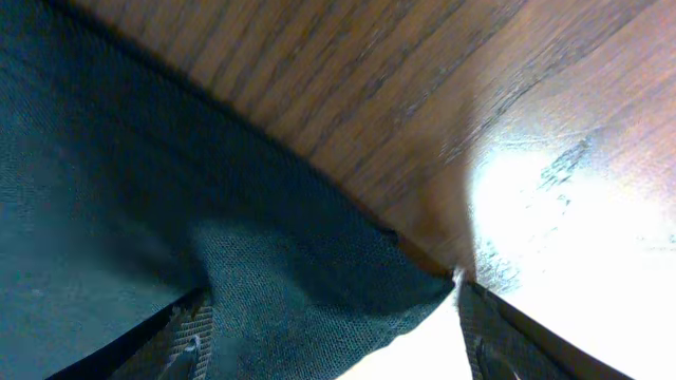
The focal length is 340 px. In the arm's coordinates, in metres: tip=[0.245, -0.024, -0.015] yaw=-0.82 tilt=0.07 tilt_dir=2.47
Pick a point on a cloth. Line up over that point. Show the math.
Cloth: at (316, 285)
Spot straight below the gripper: (334, 309)
Gap right in the picture ~ -0.005 m
Gap up in the picture ~ 0.008 m
Picture right, in the arm's axes = (cos(yaw), sin(yaw)) = (cos(-0.82), sin(-0.82)) = (0.682, -0.731)
Picture up, in the arm's axes = (-sin(yaw), cos(yaw)) = (0.731, 0.682)
Move = gap right * picture right + gap up * picture up = -0.005 * (0.682, -0.731) + 0.008 * (0.731, 0.682) = (0.002, 0.009) m
New position = tip + move = (0.245, -0.024) + (0.002, 0.009) = (0.247, -0.015) m
Distance to move = sqrt(0.002**2 + 0.009**2) = 0.009 m
Already lined up (within 0.02 m)? 0.009 < 0.02, so yes
